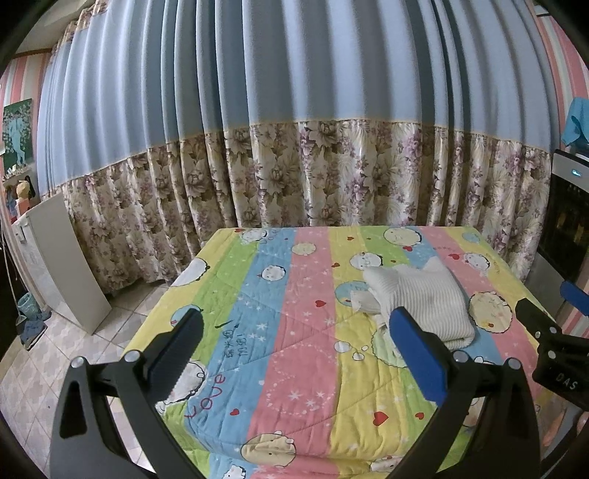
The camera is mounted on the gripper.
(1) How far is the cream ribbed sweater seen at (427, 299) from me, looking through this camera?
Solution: 367mm
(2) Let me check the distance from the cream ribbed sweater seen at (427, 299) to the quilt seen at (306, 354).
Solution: 249mm
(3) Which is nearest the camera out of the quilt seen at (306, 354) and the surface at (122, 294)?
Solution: The quilt seen at (306, 354)
